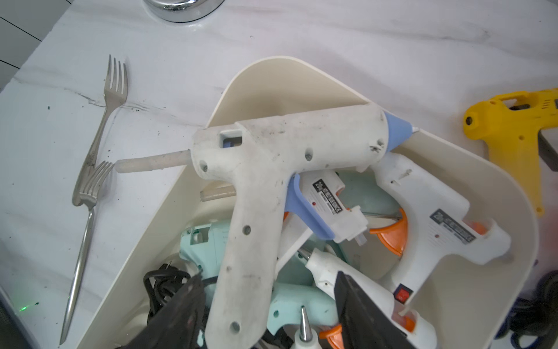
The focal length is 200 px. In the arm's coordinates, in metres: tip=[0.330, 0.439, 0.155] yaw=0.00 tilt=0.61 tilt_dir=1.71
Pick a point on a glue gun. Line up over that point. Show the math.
Glue gun: at (286, 144)
Spot straight below the gripper: (274, 278)
Gap right in the image ≈ 0.007 m
Gap up in the image ≈ 0.070 m
Image right, in the arm's axes = (cos(yaw), sin(yaw)) = (cos(0.00), sin(0.00)) = (1.000, 0.000)
Image up, in the arm's axes = (-sin(yaw), cos(yaw)) = (0.000, 1.000)
Move = gap right × image right + gap up × image up = 0.007 × (1.000, 0.000) + 0.070 × (0.000, 1.000) = (0.007, 0.070) m
Goal = tip + move = (0.330, 0.439) + (0.007, 0.070) = (0.337, 0.509) m
Distance to move = √(0.007² + 0.070²) = 0.070 m
Lined up to begin with (within 0.02 m)? 0.070 ≥ 0.02, so no
